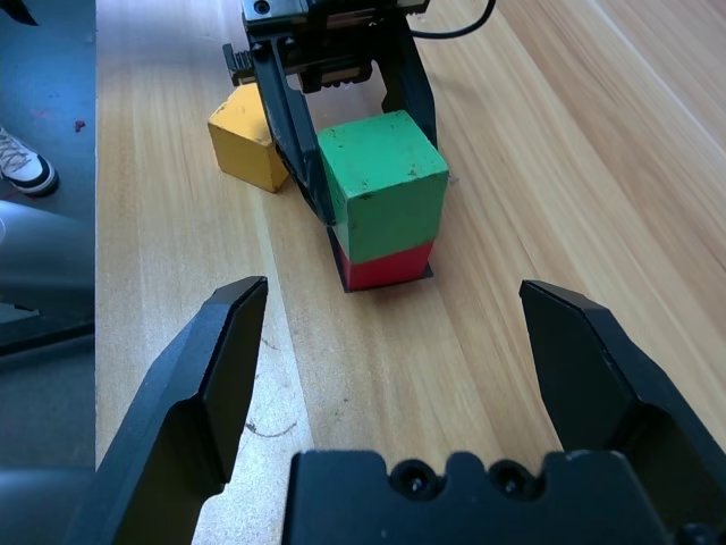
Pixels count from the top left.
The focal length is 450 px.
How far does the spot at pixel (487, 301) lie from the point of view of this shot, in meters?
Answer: Looks like 0.235 meters.
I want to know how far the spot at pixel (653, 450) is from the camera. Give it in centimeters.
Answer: About 7.6 centimeters.
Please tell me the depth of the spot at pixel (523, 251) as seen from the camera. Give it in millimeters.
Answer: It's roughly 252 millimeters from the lens.
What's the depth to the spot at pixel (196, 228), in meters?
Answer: I'd say 0.247 meters.
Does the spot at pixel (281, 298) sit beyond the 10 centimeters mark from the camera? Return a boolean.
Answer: True
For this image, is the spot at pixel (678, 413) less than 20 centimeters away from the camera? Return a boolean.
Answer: True
